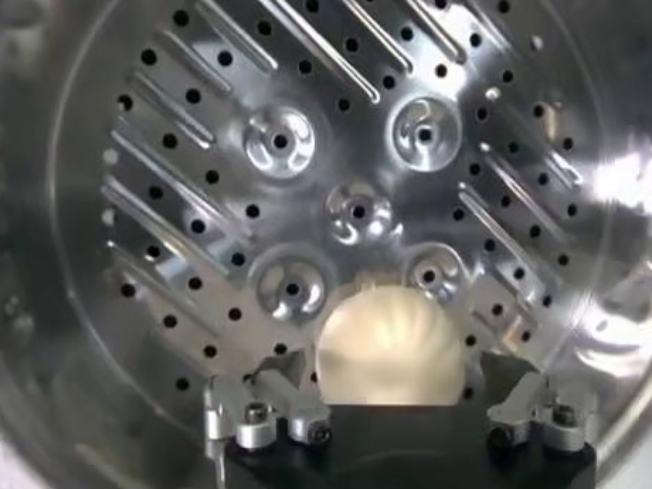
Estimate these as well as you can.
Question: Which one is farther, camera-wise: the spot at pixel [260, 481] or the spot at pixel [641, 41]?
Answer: the spot at pixel [641, 41]

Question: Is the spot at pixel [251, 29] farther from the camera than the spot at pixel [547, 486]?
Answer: yes

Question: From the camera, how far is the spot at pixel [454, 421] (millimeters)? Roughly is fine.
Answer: ~151 millimeters

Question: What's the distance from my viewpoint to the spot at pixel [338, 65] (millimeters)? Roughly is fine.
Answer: ~233 millimeters

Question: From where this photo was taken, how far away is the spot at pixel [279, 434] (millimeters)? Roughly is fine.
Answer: ~148 millimeters

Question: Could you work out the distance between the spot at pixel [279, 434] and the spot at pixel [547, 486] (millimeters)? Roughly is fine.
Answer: ~79 millimeters

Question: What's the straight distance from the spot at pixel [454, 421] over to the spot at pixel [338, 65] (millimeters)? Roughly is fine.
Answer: ~172 millimeters

